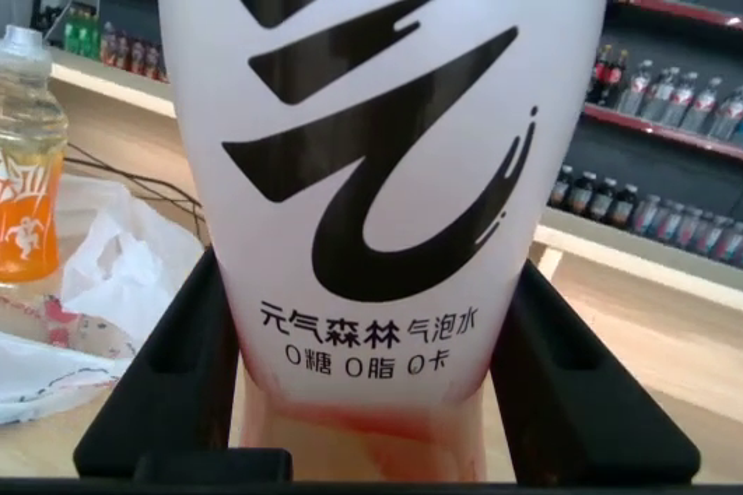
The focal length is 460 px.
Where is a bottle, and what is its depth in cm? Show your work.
Position in the image: (17, 127)
Edge pixels: (18, 27), (18, 283)
Size in pixels = 283 − 27 = 256 px
Actual size ≈ 21.7 cm
Depth = focal length × actual size / size in pixels = 460 × 21.7 / 256 = 39.0 cm
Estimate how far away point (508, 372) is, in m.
0.091
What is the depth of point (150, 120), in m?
0.690
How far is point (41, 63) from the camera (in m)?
0.367
